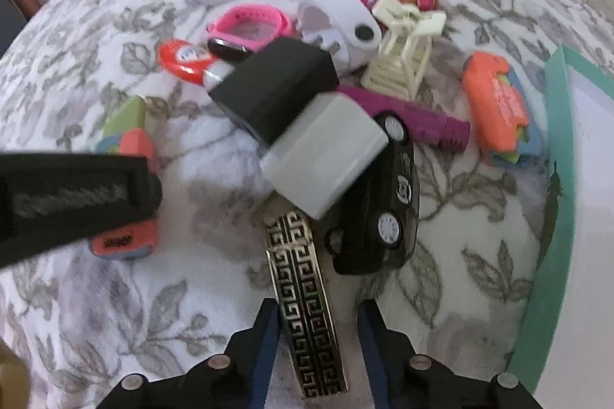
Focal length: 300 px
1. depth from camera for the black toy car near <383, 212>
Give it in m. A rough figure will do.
Maybe 0.10 meters.
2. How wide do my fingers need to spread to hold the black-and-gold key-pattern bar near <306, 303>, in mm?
Roughly 19 millimeters.
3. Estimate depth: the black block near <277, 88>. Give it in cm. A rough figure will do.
Estimated at 12 centimeters.
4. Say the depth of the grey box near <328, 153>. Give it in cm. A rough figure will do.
Around 10 centimeters.
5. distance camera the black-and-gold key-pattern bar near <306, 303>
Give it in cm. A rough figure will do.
11 centimeters, roughly.
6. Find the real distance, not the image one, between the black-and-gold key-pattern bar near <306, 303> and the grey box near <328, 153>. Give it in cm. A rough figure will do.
About 6 centimeters apart.
